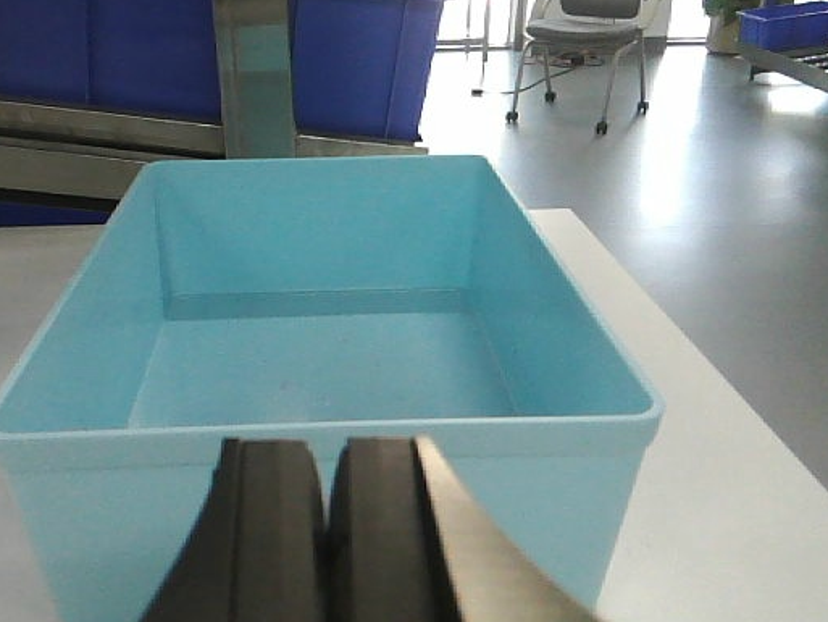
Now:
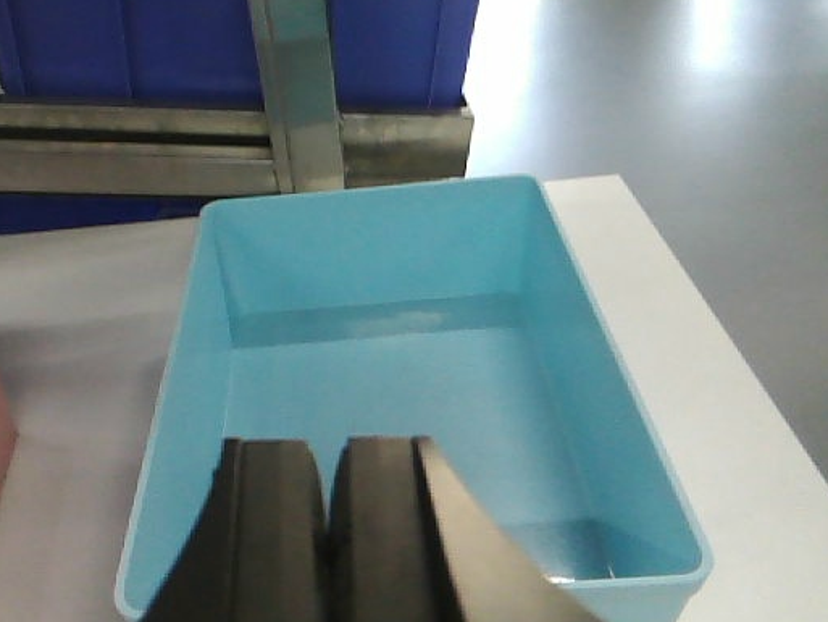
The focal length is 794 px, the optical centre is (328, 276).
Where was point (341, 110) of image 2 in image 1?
[298, 131]
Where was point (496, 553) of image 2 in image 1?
on the gripper
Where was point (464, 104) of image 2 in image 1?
[419, 140]
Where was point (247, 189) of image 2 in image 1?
hidden
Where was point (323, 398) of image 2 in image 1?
[256, 365]
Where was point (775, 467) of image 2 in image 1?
[736, 436]
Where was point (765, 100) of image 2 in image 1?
[712, 243]
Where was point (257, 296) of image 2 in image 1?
[195, 273]
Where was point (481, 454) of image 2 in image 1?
[422, 416]
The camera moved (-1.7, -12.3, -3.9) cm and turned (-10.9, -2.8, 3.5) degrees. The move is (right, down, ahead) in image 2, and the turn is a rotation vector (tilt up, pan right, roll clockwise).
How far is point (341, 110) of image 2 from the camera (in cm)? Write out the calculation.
In image 1: (298, 131)
Lens distortion: small
Without the rotation = (298, 131) rotated by (10.9, 2.8, -3.5) degrees = (322, -31)
Parallax in y = -31 - 110 = -141 px
Pixels from centre = -31 - 276 = -307 px
Depth = (focal length * move down - pixels from centre * move ahead) / parallax = (794 * (-12.3) - (-307) * (-3.9)) / (-141) = (-9766.2 - 1197.3) / (-141) = -10963.5 / (-141) = 77.8 cm
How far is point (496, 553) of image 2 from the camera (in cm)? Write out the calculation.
In image 1: it moves with the camera, so can't triangulate
Estimated depth ~ 8.3 cm
